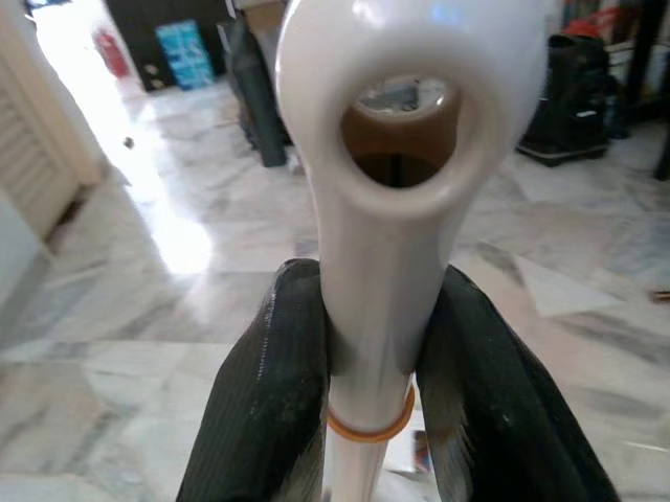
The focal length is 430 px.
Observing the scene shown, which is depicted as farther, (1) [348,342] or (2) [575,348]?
(2) [575,348]

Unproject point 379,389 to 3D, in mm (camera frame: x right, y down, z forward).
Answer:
(8, 29, 88)

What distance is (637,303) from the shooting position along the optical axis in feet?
3.208

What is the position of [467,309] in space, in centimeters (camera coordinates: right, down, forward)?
(2.1, 1.0, 7.2)

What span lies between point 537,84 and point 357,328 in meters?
0.046

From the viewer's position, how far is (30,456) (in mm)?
937

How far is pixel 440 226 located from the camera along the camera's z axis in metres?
0.060

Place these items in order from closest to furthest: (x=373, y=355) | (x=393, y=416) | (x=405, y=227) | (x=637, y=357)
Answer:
1. (x=405, y=227)
2. (x=373, y=355)
3. (x=393, y=416)
4. (x=637, y=357)

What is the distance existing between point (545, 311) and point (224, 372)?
1072 millimetres

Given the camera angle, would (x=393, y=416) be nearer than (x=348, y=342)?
No

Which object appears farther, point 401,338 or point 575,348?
point 575,348

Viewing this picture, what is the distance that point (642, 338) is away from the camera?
91.1cm

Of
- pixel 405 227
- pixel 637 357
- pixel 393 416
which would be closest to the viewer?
pixel 405 227

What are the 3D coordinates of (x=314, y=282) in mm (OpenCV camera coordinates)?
(-5, 6, 78)

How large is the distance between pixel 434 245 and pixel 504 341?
0.020 metres

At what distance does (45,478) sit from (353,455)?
3.522 feet

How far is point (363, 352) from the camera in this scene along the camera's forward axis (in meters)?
0.078

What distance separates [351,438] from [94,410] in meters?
1.117

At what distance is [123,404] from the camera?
1003 mm

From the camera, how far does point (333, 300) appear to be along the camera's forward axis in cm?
7.3

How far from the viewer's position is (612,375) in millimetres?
861

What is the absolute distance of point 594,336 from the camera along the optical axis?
0.930 m

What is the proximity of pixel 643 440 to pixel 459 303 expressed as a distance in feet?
3.123
